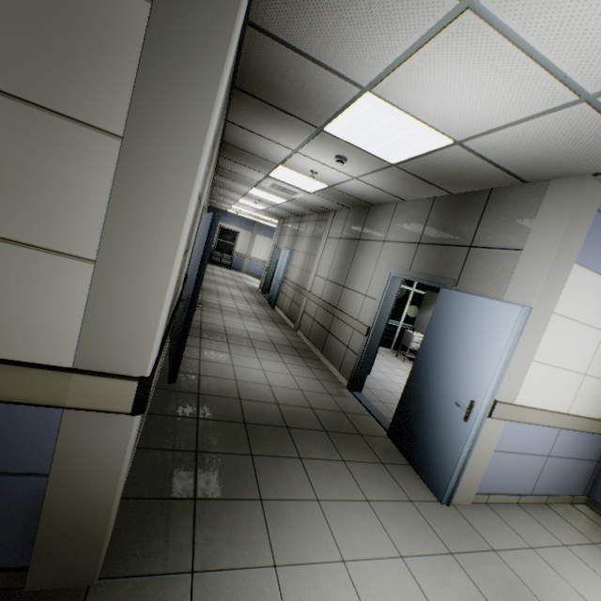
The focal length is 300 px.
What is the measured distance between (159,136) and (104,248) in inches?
19.4

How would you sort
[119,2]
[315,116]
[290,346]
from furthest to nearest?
[290,346], [315,116], [119,2]

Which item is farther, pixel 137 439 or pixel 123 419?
pixel 137 439

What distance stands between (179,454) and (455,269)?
356cm

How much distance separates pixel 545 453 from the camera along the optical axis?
11.0ft

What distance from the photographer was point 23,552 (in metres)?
1.41

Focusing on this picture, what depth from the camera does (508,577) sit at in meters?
2.35

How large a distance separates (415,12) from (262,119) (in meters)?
2.29

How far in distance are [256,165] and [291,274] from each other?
14.5 ft

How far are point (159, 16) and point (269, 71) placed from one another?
5.63ft

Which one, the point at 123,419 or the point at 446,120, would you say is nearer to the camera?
the point at 123,419

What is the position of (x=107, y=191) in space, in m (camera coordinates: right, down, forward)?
(-0.77, -0.44, 1.20)

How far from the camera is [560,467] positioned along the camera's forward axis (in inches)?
138

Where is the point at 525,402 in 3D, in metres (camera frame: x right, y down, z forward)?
(2.28, 1.04, 3.05)

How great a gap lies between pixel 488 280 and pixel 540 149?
4.20 ft

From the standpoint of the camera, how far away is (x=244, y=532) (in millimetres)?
2033

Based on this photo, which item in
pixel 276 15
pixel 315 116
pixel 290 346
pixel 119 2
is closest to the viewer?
pixel 119 2

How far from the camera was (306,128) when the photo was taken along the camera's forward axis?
340 cm

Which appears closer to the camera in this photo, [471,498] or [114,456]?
[114,456]

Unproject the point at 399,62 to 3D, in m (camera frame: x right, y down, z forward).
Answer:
(0.66, -1.59, 2.01)

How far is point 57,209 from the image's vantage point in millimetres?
1162

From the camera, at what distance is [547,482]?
349 cm

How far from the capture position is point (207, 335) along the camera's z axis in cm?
562
